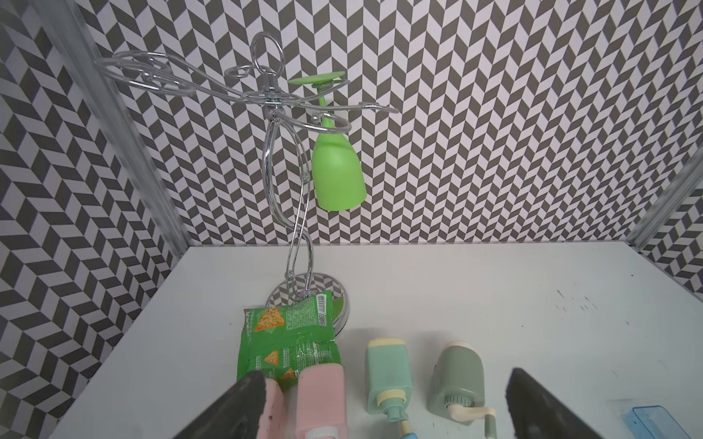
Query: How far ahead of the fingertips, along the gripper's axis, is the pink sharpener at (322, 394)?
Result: Roughly 0.104 metres.
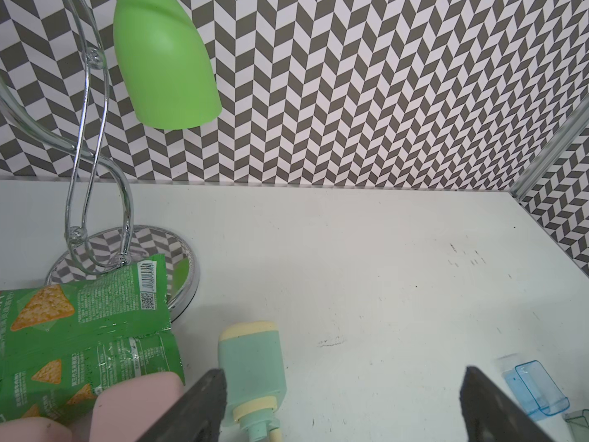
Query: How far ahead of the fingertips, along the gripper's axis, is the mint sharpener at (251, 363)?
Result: Roughly 0.096 metres.
